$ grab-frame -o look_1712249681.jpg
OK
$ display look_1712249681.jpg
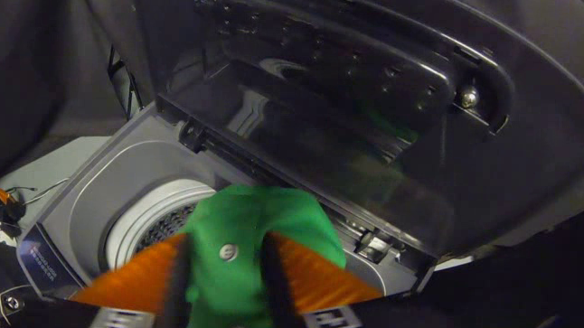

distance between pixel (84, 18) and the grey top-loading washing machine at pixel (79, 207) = 82.2 cm
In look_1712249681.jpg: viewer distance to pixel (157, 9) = 19.0 cm
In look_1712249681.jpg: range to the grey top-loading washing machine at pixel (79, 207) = 26.1 cm
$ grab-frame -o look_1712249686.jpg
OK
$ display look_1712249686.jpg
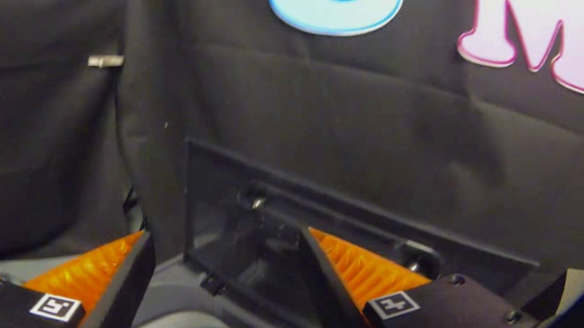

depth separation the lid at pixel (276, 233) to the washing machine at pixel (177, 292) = 6.9 cm
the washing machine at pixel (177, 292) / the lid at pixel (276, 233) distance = 19.7 cm
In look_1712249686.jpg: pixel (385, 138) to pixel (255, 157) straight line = 32.1 cm
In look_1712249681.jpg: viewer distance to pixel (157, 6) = 18.7 cm
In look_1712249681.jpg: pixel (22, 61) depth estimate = 58.3 cm
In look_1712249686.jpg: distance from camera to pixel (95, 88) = 75.2 cm
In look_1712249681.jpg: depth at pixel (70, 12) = 59.9 cm
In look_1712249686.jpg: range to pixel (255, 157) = 72.9 cm
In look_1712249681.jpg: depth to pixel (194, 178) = 34.5 cm
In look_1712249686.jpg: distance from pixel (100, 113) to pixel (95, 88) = 10.6 cm
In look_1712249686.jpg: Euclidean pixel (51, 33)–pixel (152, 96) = 39.8 cm
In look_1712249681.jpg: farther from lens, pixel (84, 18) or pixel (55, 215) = pixel (84, 18)
